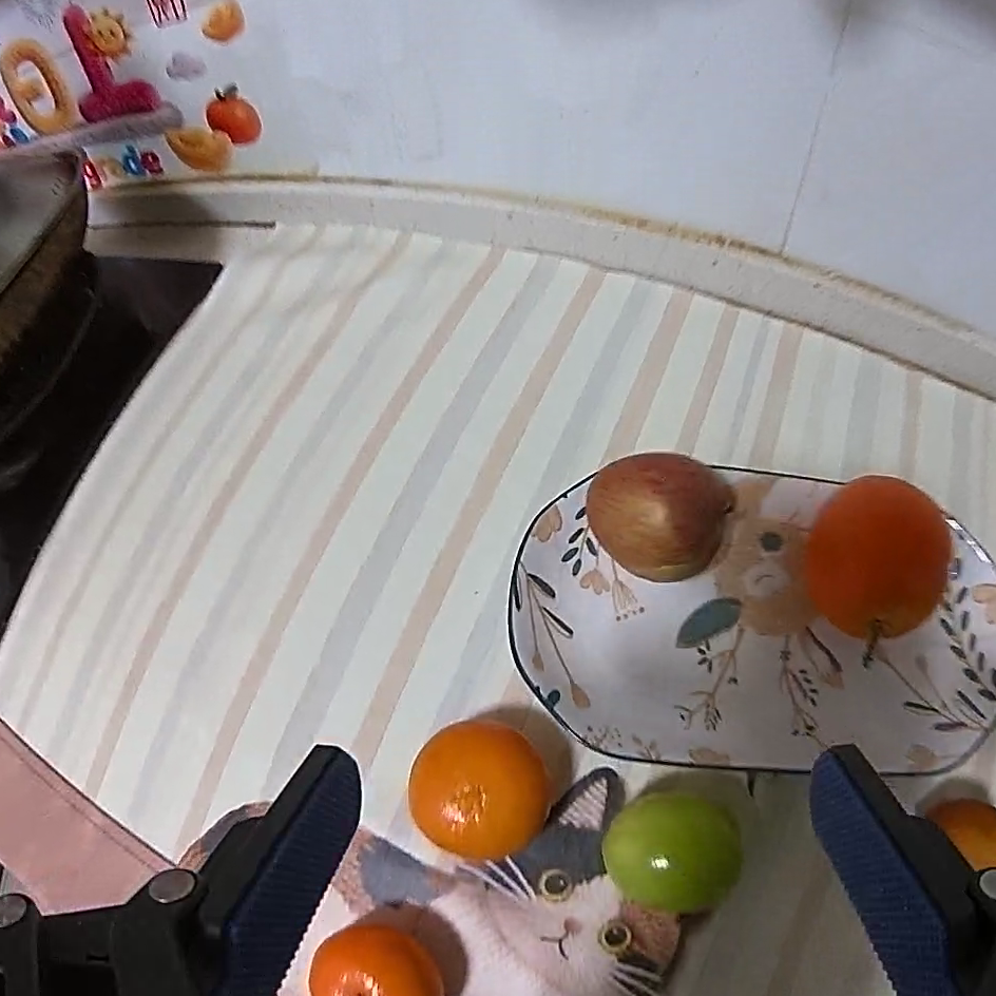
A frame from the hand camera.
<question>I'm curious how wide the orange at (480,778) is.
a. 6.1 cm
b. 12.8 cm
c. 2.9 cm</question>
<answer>a.</answer>
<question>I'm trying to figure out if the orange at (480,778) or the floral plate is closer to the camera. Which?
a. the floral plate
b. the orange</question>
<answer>b.</answer>
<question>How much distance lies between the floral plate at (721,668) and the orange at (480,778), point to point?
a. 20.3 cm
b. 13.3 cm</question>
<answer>b.</answer>
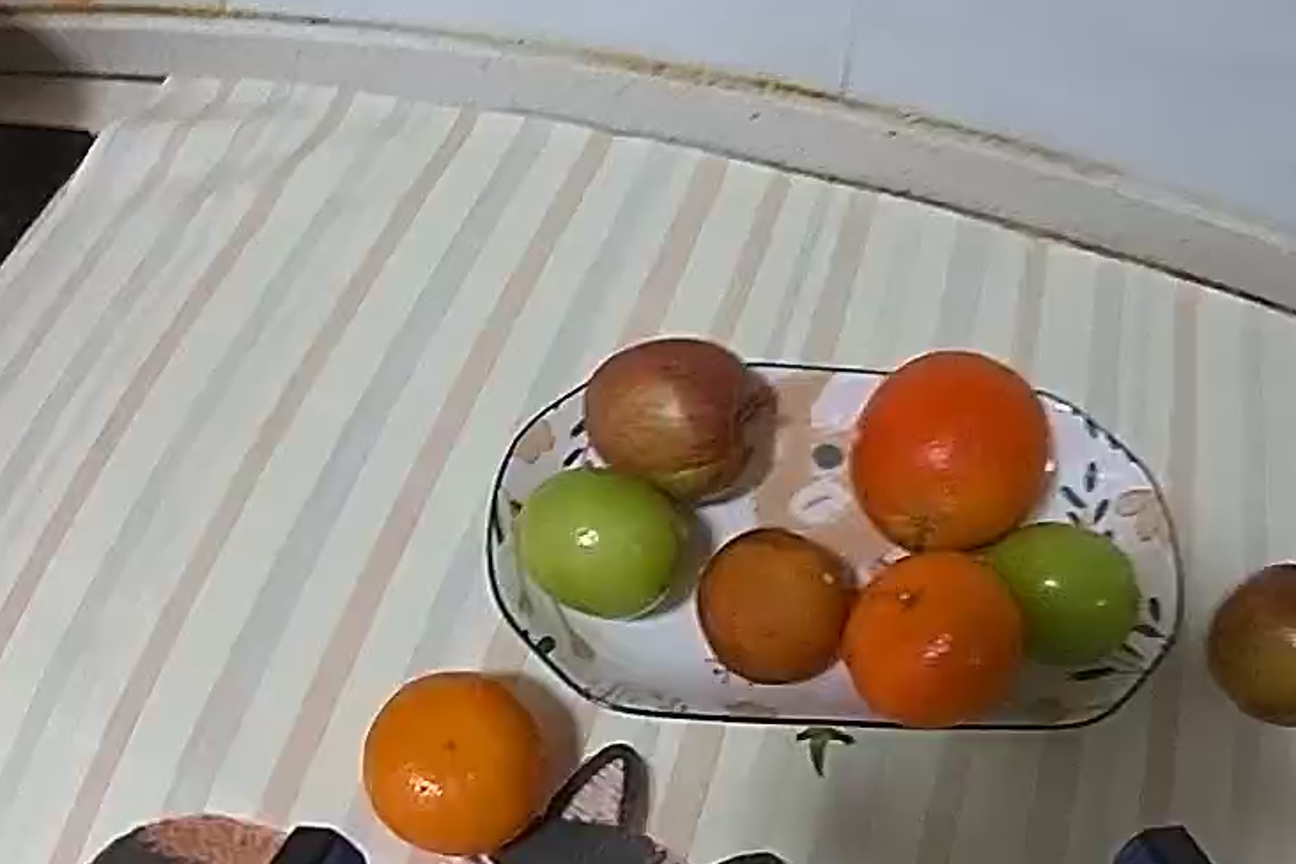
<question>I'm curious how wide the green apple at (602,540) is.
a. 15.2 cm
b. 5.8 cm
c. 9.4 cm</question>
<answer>b.</answer>
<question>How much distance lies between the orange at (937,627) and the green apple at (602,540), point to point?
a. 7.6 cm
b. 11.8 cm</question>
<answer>b.</answer>
